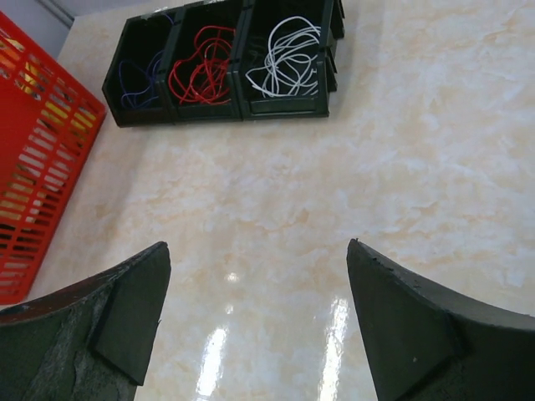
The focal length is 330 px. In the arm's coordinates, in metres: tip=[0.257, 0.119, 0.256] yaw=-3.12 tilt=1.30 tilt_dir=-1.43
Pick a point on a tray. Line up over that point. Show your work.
Tray: pixel (284, 107)
Going straight down, the gripper lands at: (346, 303)
Error right in the image ≈ -0.049 m
Error up in the image ≈ 0.240 m
Image right, in the arm's axes = (cos(yaw), sin(yaw)) = (cos(-3.12), sin(-3.12)) = (-1.000, -0.022)
Image up, in the arm's axes = (-sin(yaw), cos(yaw)) = (0.022, -1.000)
Move = error right * image right + error up * image up = -0.049 * (-1.000, -0.022) + 0.240 * (0.022, -1.000) = (0.054, -0.239) m
Goal = tip + move = (0.257, 0.119) + (0.054, -0.239) = (0.311, -0.120) m
Distance to move = sqrt(0.054^2 + (-0.239)^2) = 0.245 m
Lined up to begin with (within 0.02 m)? 0.245 >= 0.02, so no
